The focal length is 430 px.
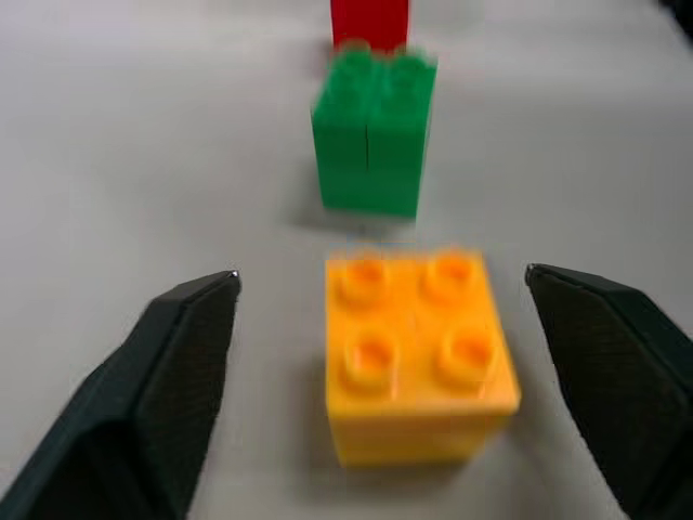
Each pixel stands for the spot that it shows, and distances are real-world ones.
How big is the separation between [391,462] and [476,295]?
0.132 feet

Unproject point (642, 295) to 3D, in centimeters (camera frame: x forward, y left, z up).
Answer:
(7.2, -5.1, -0.6)

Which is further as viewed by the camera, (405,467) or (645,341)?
(405,467)

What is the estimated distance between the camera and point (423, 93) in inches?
4.65

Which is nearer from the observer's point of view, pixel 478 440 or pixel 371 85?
pixel 478 440

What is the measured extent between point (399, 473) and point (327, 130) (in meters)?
0.087

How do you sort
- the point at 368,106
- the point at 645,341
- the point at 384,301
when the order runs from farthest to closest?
the point at 368,106 > the point at 384,301 > the point at 645,341

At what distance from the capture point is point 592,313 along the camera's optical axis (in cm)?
7.6

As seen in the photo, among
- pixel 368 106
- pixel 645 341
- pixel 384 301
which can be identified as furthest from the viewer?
pixel 368 106

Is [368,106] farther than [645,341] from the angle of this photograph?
Yes

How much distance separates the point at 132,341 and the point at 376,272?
46 mm

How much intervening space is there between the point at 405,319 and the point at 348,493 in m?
0.040

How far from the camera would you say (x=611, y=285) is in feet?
0.256

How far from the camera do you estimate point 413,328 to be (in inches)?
3.18

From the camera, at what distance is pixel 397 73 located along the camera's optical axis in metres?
0.122

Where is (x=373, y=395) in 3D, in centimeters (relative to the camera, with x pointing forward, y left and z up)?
(7.4, -0.5, -2.3)

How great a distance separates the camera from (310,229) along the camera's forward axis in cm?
13.5

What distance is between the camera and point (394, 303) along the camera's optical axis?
0.084 metres

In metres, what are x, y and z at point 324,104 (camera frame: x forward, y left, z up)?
(0.117, 0.006, 0.043)

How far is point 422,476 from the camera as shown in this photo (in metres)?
0.090

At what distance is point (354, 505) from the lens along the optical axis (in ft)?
0.286

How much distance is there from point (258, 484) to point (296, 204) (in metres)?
0.084
